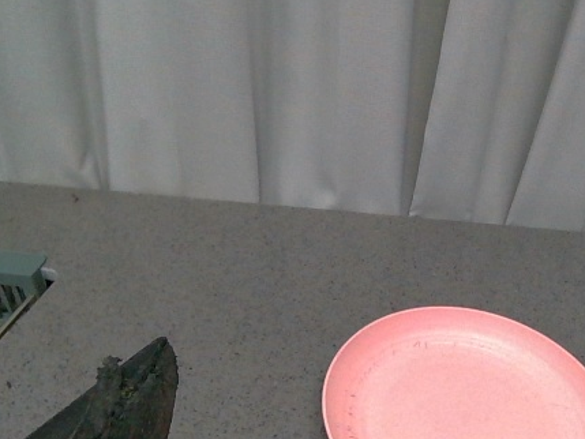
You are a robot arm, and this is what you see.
depth to point (569, 284) = 58.4 centimeters
point (235, 127) ↔ point (122, 26) distance = 17.0 centimeters
point (378, 85) camera depth = 64.0 centimeters
point (122, 26) distance from lens = 66.8 centimeters
point (359, 408) depth (from camera) = 42.5 centimeters
closer to camera (point (235, 127) vs point (381, 312)) = point (381, 312)
